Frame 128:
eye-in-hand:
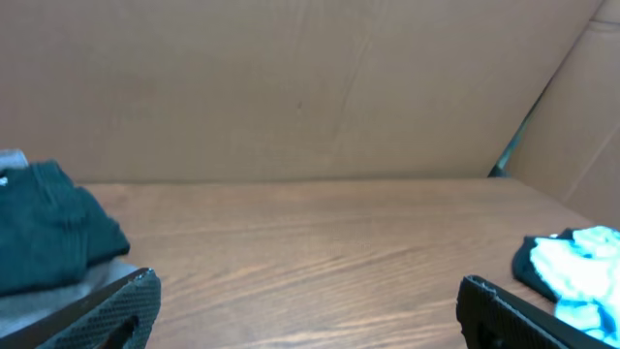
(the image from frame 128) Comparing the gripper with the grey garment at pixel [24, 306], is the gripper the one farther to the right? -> Yes.
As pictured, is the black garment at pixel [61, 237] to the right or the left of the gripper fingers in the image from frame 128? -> Left.
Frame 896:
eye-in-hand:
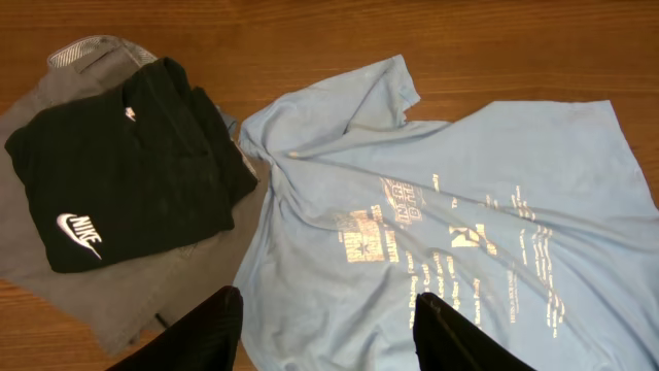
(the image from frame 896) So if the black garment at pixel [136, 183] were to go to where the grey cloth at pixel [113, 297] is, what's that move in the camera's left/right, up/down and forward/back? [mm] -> 31 mm to the left / 108 mm down / 15 mm forward.
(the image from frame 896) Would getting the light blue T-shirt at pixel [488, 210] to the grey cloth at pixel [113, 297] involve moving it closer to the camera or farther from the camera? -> Closer.
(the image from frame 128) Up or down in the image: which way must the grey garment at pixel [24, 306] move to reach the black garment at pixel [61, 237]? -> Up.
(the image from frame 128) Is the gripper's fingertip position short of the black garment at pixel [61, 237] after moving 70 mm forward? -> Yes.
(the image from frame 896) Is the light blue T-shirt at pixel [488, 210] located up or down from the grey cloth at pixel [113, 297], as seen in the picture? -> Up.
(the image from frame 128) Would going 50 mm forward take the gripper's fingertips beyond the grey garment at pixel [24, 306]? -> No.
